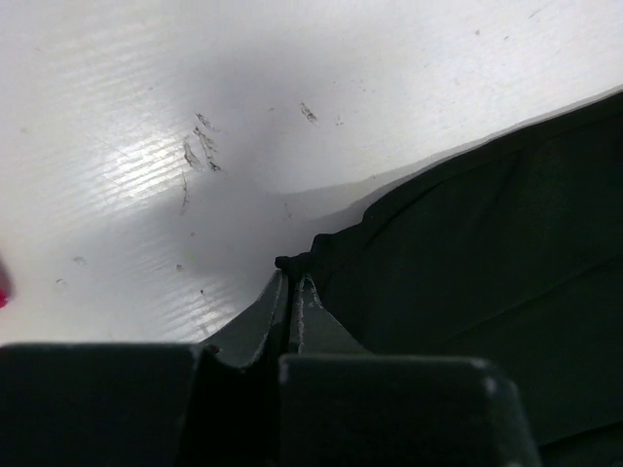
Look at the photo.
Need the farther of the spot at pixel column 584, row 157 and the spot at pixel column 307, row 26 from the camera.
spot at pixel column 584, row 157
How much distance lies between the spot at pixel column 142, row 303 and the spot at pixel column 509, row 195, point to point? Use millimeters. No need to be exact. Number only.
192
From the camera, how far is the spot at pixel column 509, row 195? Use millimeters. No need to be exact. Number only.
202
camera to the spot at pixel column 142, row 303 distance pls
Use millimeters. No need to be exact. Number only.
171
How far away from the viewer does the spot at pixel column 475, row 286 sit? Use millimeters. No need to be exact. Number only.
215
